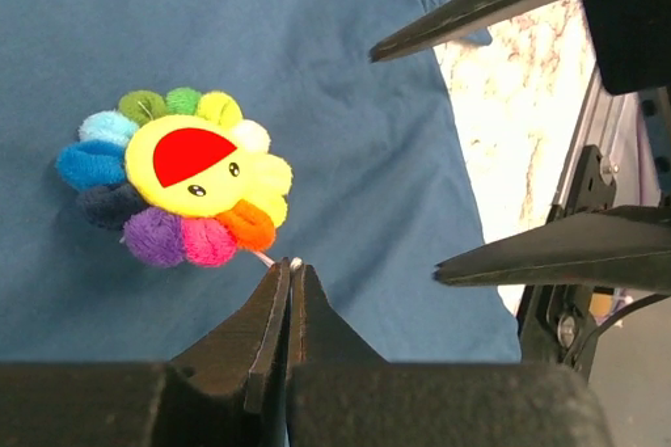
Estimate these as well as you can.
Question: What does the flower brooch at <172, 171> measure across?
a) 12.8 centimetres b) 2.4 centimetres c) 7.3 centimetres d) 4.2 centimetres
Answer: c

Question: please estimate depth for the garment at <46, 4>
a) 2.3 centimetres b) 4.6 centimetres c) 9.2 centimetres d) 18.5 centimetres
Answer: d

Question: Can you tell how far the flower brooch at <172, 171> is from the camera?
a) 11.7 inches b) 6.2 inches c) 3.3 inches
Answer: b

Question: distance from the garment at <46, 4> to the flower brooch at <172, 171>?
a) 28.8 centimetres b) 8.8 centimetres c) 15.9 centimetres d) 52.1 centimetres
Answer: b

